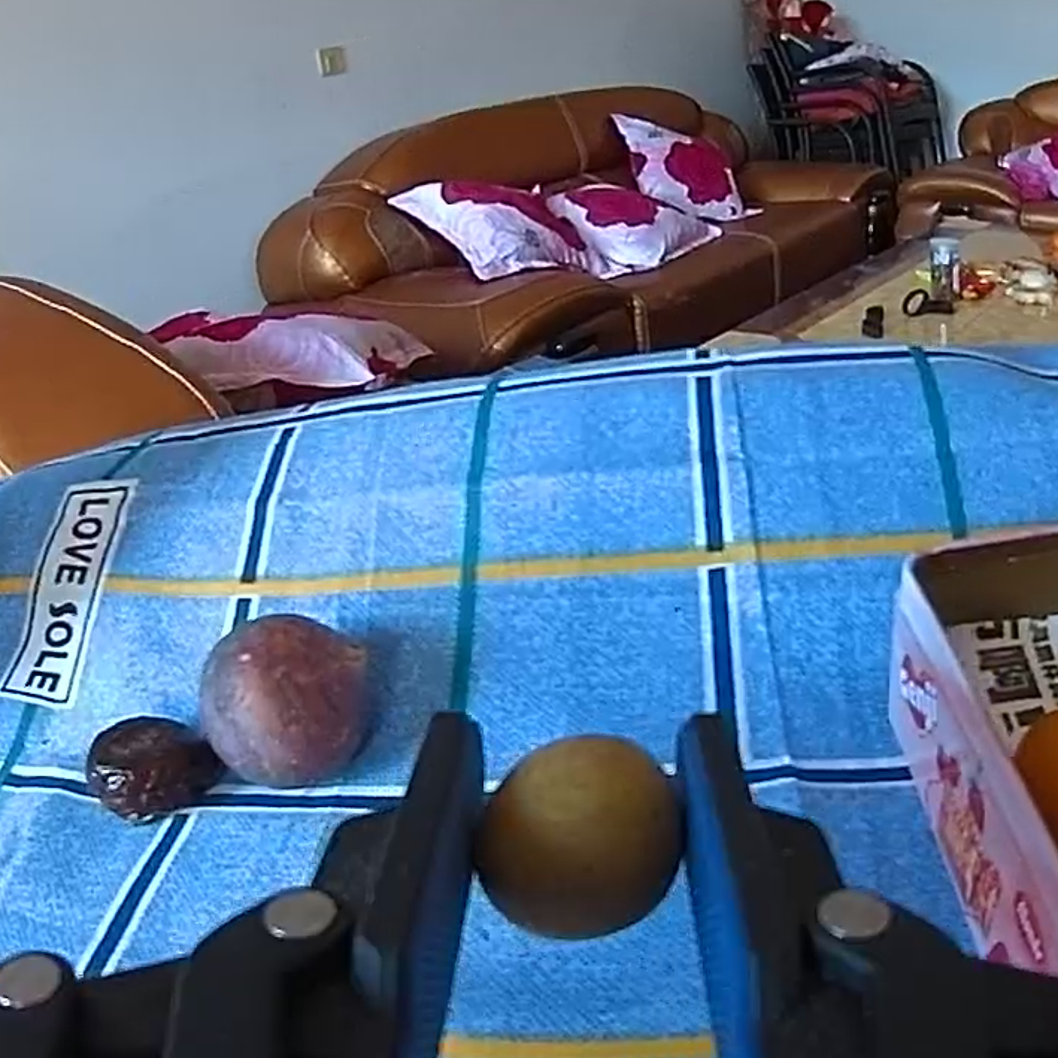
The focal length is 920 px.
pixel of the blue checked counter = x=605, y=537
pixel of the yellow-brown round fruit = x=578, y=839
pink tin (x, y) = x=963, y=806
